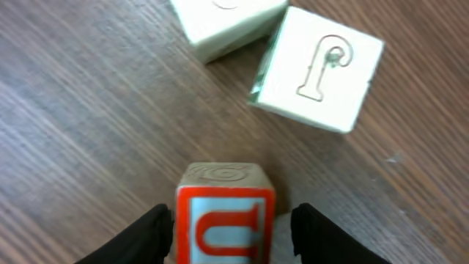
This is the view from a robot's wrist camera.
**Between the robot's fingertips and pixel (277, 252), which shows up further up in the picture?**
the robot's fingertips

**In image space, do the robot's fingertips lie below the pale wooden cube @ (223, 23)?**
yes

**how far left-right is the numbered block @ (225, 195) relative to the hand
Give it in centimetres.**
left by 0.2 centimeters

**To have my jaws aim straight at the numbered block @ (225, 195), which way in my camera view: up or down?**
up

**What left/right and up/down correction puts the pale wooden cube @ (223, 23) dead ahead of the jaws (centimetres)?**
left by 0.2 centimeters, up by 7.0 centimeters

